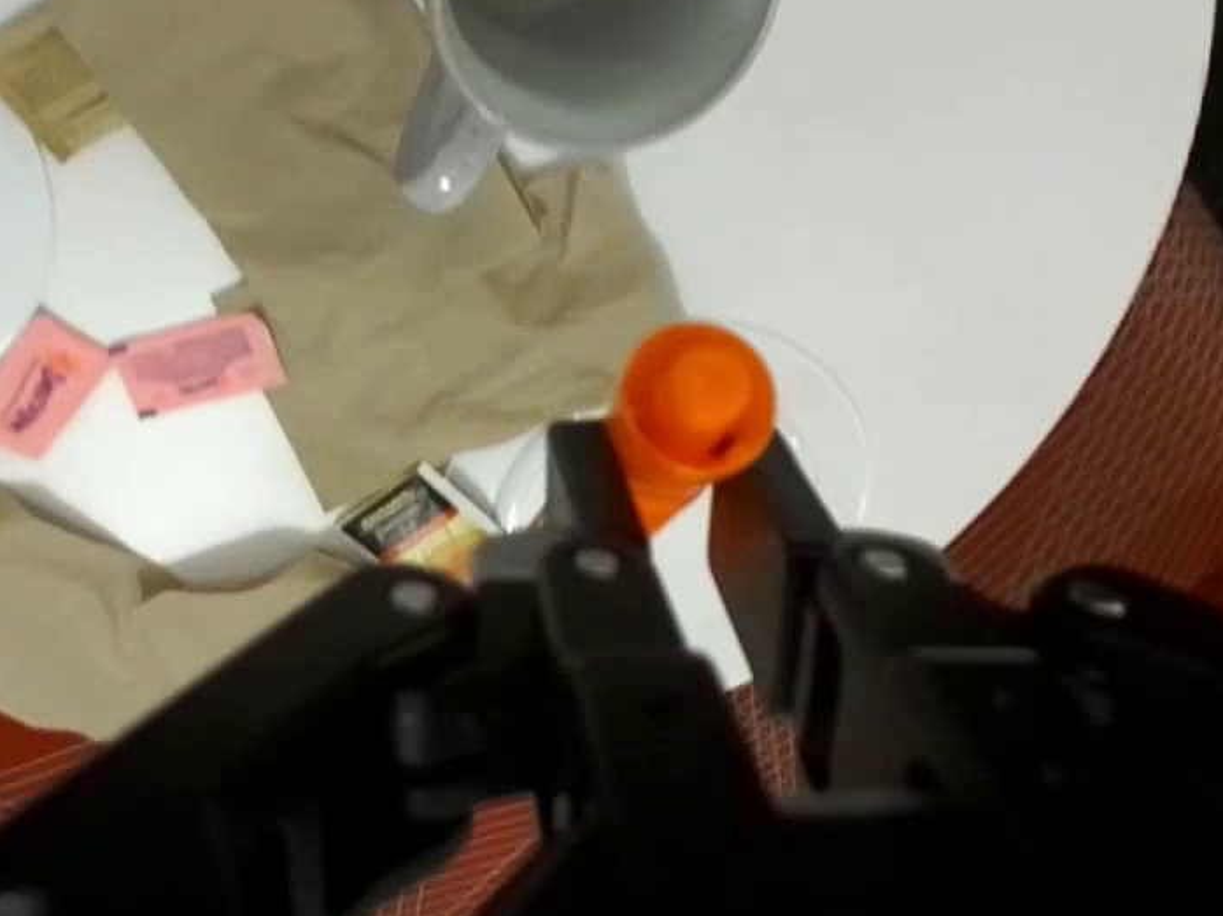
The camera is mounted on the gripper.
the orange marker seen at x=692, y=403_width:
2.1 centimeters.
